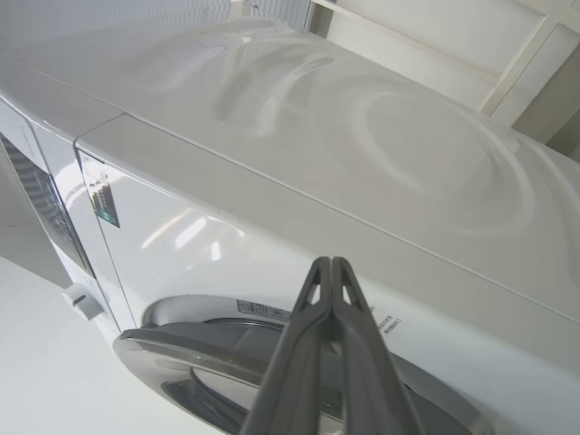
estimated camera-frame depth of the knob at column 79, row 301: 0.399 meters
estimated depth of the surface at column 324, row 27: 0.796 meters
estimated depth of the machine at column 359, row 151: 0.261 meters
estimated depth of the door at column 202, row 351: 0.235 meters
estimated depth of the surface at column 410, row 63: 0.775 meters
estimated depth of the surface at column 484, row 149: 0.337 meters
